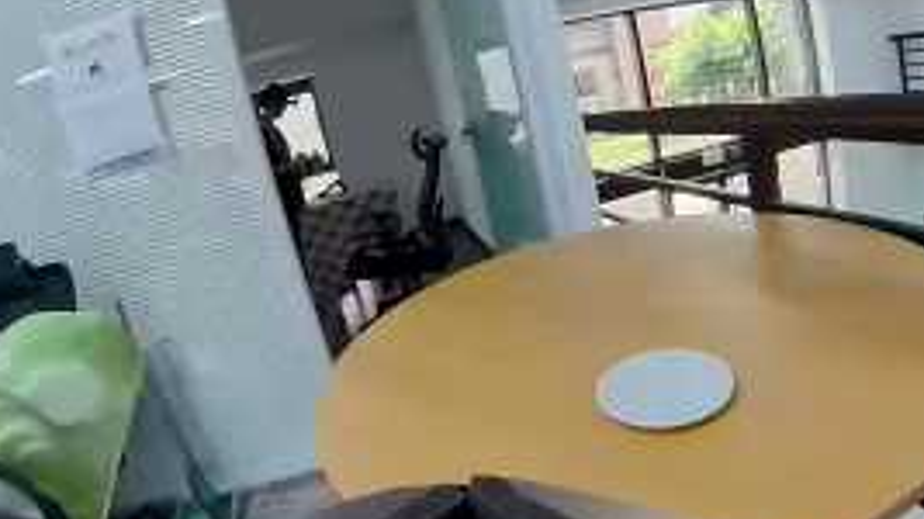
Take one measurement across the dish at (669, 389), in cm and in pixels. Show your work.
Physical size ≈ 15.0 cm
Opposite edges: (600, 390), (735, 390)
Apparent size = 735 − 600 = 135 px
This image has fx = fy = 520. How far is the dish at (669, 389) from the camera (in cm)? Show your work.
Depth = focal length × physical size / apparent size = 520 × 15.0 / 135 = 57.8 cm
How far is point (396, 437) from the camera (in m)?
0.602
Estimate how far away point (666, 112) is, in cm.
141.0
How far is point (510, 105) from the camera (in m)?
1.904
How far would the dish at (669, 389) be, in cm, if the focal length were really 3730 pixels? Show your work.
Depth = focal length × physical size / apparent size = 3730 × 15.0 / 135 = 414.4 cm
